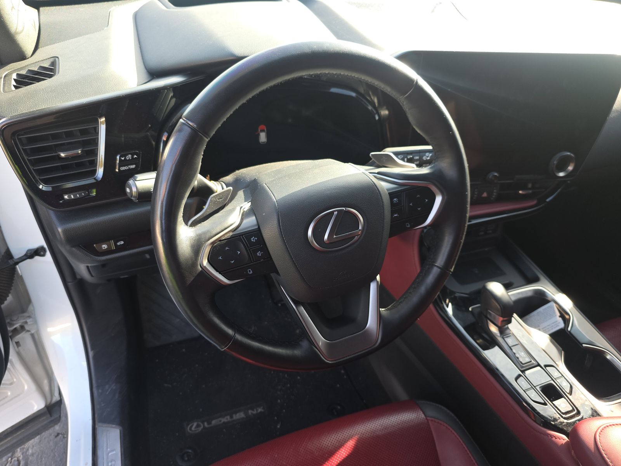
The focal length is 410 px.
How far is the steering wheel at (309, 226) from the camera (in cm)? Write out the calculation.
Endpoints: (309, 42), (309, 370)
True size ≈ 38.9 cm
Apparent size = 370 - 42 = 328 px
Depth = focal length · true size / apparent size = 410 · 38.9 / 328 = 48.6 cm
